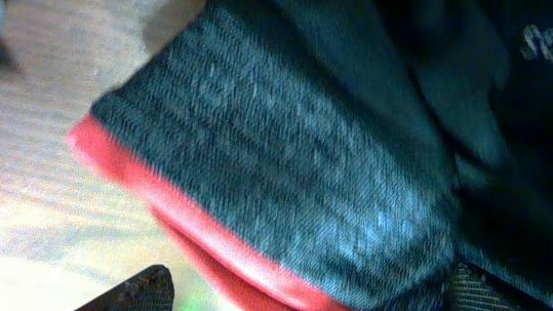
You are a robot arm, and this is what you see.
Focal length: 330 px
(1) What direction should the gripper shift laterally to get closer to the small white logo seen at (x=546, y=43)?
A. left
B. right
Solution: B
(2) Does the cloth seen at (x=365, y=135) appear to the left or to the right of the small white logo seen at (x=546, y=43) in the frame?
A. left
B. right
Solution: A
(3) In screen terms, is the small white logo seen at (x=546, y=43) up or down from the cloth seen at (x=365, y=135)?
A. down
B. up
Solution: B
